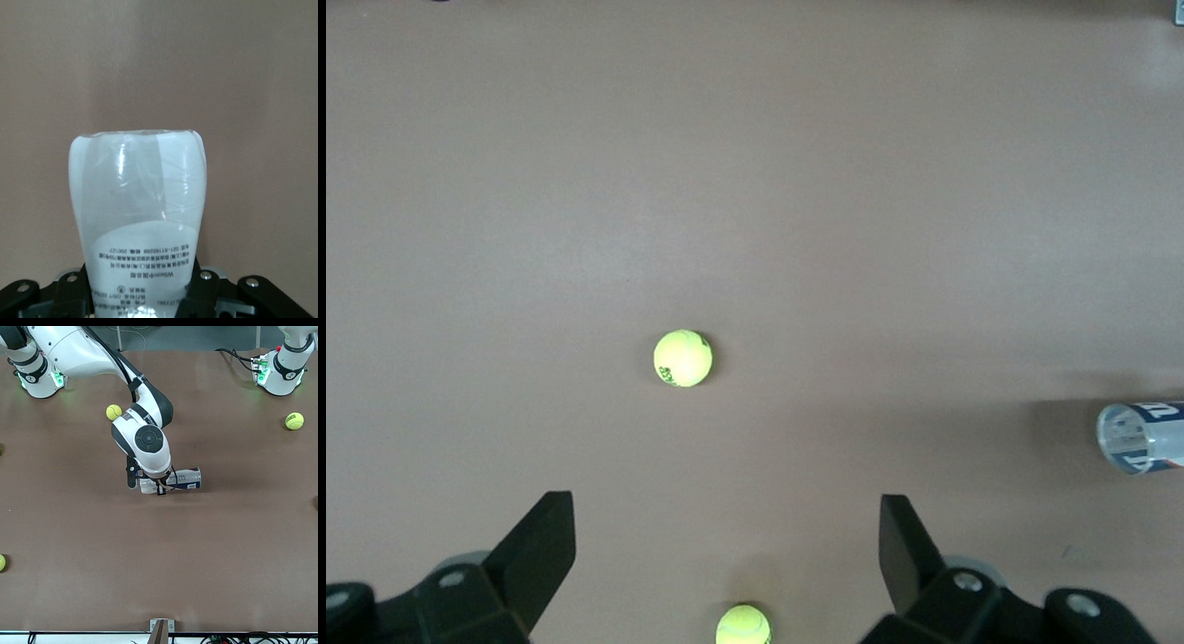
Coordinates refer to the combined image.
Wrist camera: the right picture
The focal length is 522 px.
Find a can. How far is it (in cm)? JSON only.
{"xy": [1142, 434], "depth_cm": 59.0}
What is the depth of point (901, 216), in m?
0.632
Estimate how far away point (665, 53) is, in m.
0.624
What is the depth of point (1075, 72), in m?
0.616
